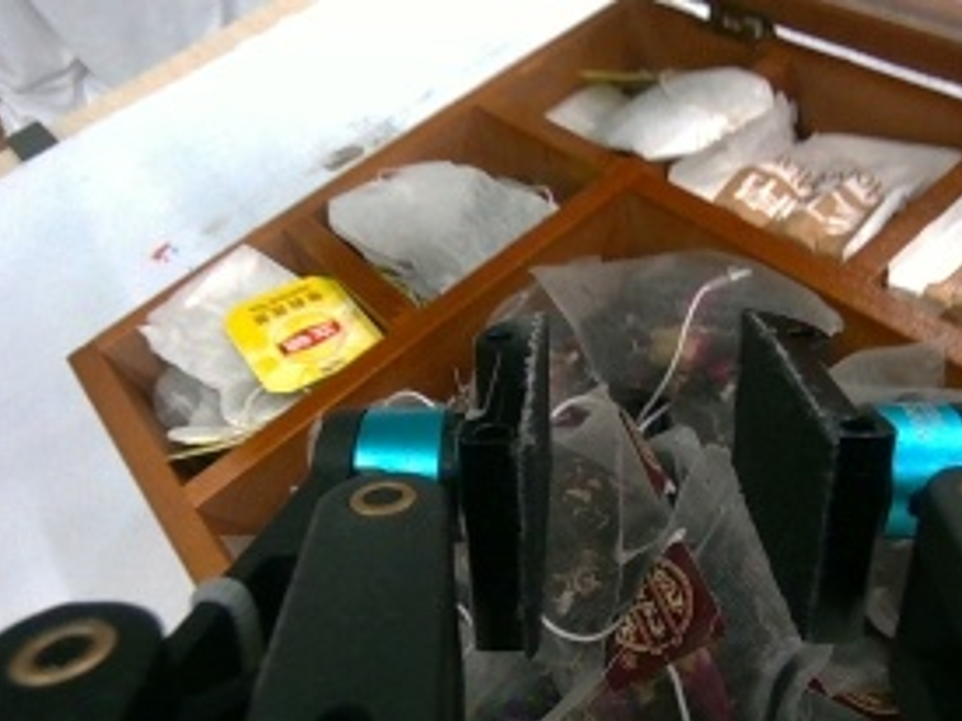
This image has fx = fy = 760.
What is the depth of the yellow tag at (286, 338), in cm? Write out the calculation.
Actual size ≈ 2.8 cm
Edge pixels: (245, 361), (356, 300)
Size in the image = sqrt((356 - 245)^2 + (361 - 300)^2) = 127 px
Depth = focal length * actual size / size in the image = 760 * 2.8 / 127 = 16.8 cm
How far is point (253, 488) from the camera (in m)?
0.154
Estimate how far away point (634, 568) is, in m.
0.124
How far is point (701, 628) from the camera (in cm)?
11.7
